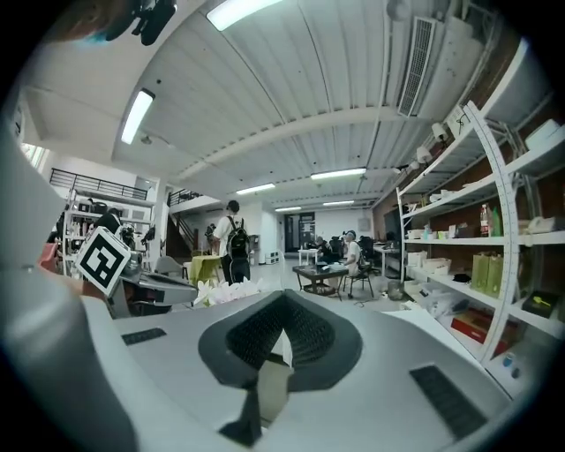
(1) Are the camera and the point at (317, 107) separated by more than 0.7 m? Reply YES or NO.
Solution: YES
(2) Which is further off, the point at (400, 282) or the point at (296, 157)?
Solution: point at (296, 157)
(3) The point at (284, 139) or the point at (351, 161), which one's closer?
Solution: point at (284, 139)
